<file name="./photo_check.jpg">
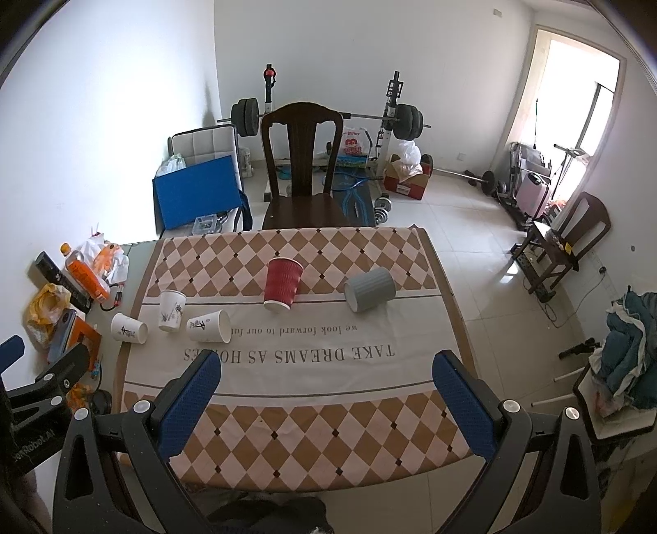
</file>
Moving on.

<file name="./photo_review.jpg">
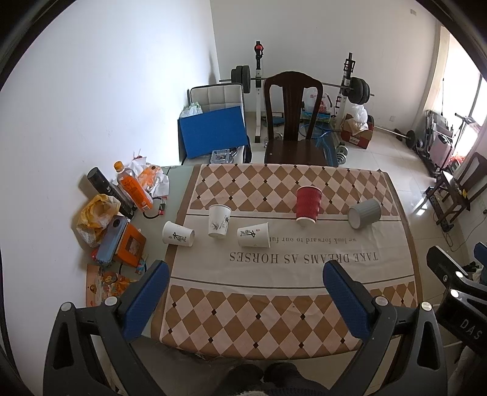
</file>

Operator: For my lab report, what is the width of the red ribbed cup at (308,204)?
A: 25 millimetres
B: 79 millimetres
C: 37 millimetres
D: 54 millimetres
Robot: B
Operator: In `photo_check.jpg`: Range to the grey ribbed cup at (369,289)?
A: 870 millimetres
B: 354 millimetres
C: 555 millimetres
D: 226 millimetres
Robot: C
